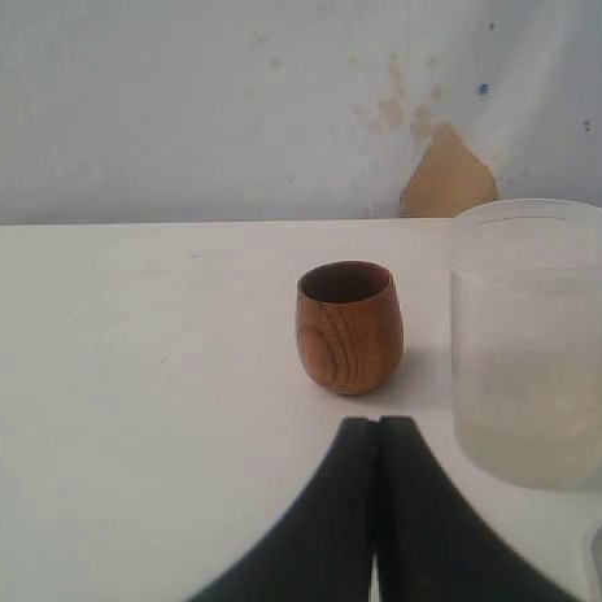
Of the two upright gridlines in a rule-of-thirds overlay, which one, left or right, is more distant from the frosted plastic cup at <540, 265>? Return JSON.
Answer:
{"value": "left"}
Which way, right or left, is the wrong direction to pan the camera to centre the frosted plastic cup at <540, 265>? Return JSON.
Answer:
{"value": "left"}
